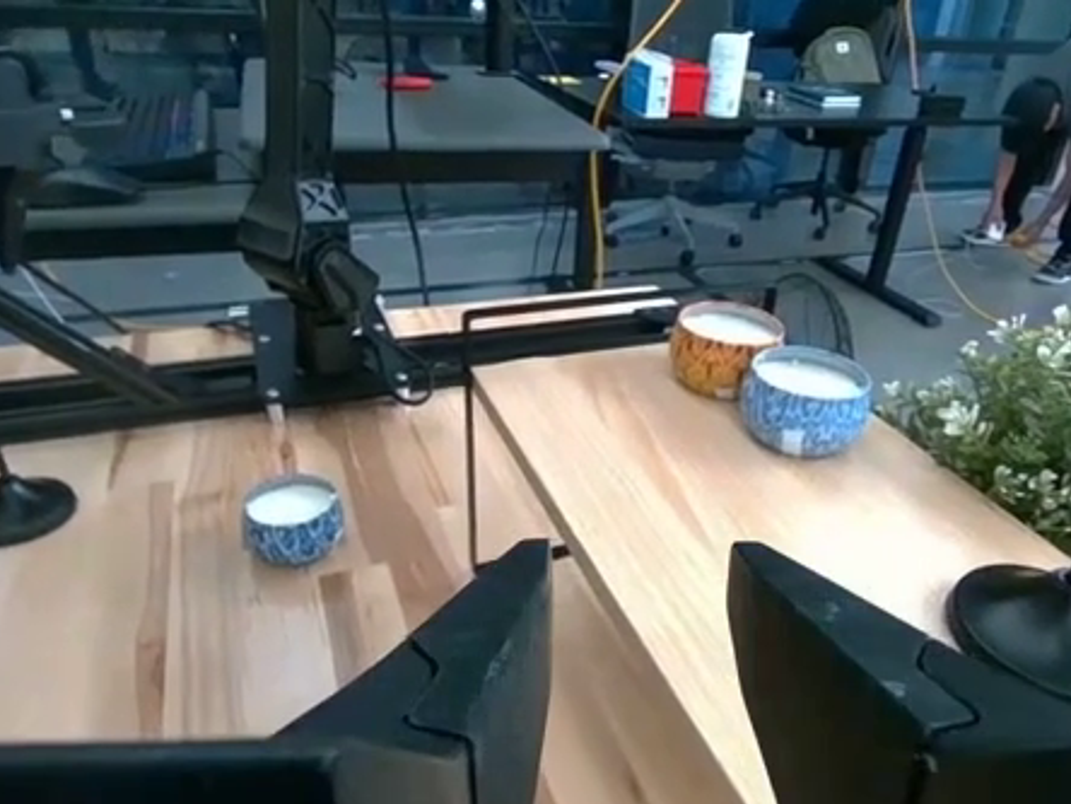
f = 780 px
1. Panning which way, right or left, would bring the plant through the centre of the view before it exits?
right
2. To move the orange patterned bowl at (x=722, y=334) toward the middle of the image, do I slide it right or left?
left
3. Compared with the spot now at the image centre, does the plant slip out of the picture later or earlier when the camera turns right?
later
